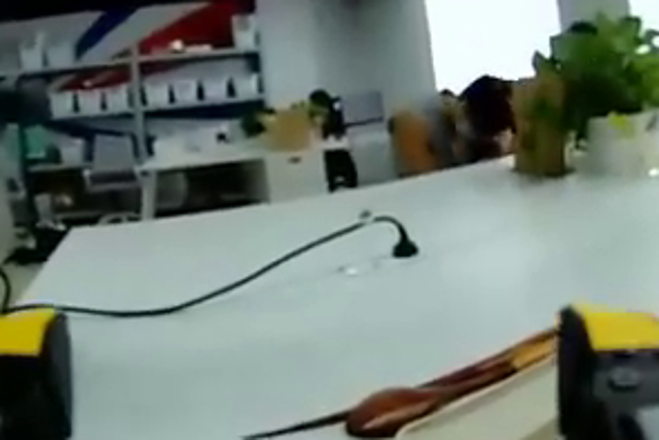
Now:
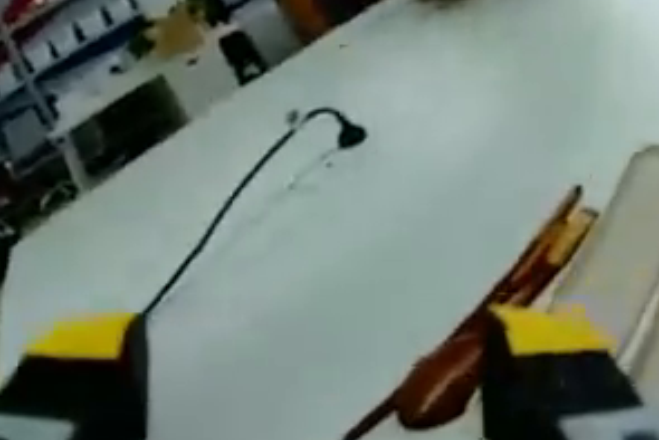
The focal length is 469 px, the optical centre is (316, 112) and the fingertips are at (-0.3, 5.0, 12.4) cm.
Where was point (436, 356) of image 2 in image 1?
[395, 393]
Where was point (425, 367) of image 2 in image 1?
[383, 397]
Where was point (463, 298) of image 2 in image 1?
[435, 370]
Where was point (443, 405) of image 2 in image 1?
[382, 428]
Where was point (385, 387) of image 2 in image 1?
[346, 406]
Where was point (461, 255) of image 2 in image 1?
[445, 343]
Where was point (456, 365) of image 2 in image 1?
[407, 406]
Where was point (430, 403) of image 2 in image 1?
[374, 423]
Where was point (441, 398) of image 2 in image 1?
[383, 423]
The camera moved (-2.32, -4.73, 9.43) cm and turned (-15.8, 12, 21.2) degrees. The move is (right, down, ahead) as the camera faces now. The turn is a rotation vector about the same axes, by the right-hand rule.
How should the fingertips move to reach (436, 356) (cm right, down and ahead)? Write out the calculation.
Same point in image 1: (395, 393)
Lens distortion: significant, but it mostly cancels in the depth
With the camera's turn undone = (395, 393) rotated by (15.8, -12, -21.2) degrees = (356, 213)
Disparity in y = 213 − 356 = -143 px
Pixels from centre = 213 − 112 = 101 px
Depth = (focal length × move down − pixels from centre × move ahead) / disparity = (469 × (-4.73) − 101 × 9.43) / (-143) = (-2218.37 − 952.43) / (-143) = -3170.8 / (-143) = 22.2 cm
Right of the camera ≈ 6.5 cm
Down from the camera ≈ 13.1 cm
From the fingertips = (right, down, depth) − fingertips = (6.5, 13.1, 22.2) − (-0.3, 5.0, 12.4) = (6.8, 8.1, 9.8) cm
Would the fingertips close on that exact spot? no
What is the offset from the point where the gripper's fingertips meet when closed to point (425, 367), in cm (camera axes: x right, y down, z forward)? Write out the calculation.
Same point in image 1: (383, 397)
Lens distortion: significant, but it mostly cancels in the depth
With the camera's turn undone = (383, 397) rotated by (15.8, -12, -21.2) degrees = (348, 220)
Disparity in y = 220 − 367 = -147 px
Pixels from centre = 220 − 112 = 108 px
Depth = (focal length × move down − pixels from centre × move ahead) / disparity = (469 × (-4.73) − 108 × 9.43) / (-147) = (-2218.37 − 1018.44) / (-147) = -3236.81 / (-147) = 22.0 cm
Right of the camera ≈ 5.9 cm
Down from the camera ≈ 13.7 cm
From the fingertips = (right, down, depth) − fingertips = (5.9, 13.7, 22.0) − (-0.3, 5.0, 12.4) = (6.2, 8.7, 9.6) cm
Would the fingertips close on that exact spot? no
